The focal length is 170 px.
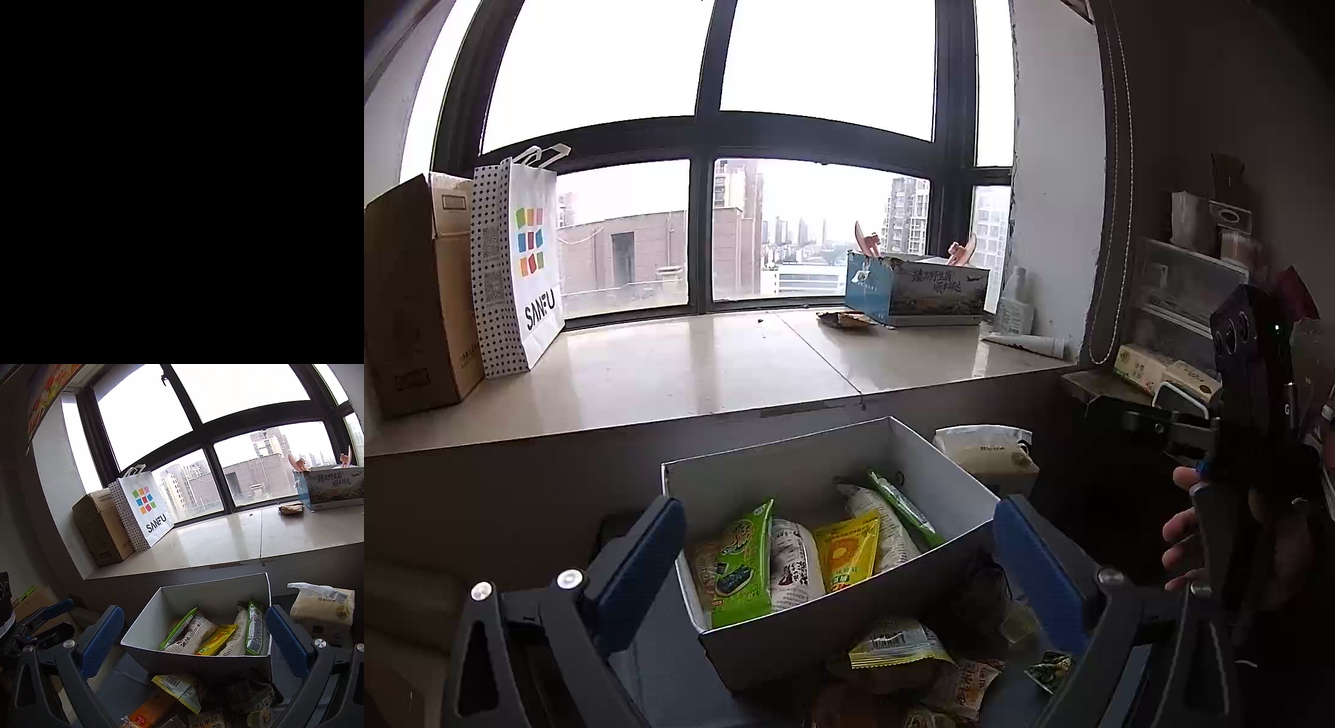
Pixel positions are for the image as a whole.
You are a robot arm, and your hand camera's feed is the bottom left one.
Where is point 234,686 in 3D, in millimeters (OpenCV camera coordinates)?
(77, 215, 190)

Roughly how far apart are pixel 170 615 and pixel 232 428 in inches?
35.32

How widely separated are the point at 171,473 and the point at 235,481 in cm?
39.5

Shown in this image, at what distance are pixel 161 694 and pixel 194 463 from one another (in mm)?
1036

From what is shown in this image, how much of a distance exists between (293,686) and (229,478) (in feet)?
3.094

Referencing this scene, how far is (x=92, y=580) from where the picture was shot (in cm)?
80.9

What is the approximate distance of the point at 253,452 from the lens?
76.2 centimetres

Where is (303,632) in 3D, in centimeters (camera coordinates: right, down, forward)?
(6.3, 4.5, 6.5)

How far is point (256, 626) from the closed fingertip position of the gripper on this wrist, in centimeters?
23.6

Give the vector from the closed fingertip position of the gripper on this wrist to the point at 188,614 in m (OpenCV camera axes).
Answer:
(0.005, 0.120, 0.269)

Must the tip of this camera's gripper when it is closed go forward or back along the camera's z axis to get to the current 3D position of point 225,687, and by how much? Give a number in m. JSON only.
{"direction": "forward", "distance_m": 0.072}

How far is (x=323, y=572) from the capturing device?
1.045 feet

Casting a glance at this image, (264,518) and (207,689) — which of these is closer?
(207,689)

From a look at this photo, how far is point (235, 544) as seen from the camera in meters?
0.522

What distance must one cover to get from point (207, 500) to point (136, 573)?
620 millimetres

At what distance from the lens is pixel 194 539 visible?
2.369 feet

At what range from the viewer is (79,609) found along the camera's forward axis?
43.02 inches

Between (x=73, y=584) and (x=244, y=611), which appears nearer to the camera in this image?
(x=244, y=611)

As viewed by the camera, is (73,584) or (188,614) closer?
(188,614)

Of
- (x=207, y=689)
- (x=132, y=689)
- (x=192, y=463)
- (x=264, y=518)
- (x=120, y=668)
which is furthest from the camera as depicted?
(x=192, y=463)

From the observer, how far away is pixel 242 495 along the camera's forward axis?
0.895 metres

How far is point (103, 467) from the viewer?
1106 millimetres

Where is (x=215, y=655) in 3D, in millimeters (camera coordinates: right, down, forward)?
(64, 217, 289)

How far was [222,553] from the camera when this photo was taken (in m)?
0.498

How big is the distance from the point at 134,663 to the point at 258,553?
0.446 meters

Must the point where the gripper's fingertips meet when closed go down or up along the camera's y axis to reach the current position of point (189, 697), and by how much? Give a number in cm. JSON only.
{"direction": "down", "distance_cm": 19.2}

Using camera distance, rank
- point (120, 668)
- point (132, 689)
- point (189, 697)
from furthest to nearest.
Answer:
point (120, 668), point (132, 689), point (189, 697)
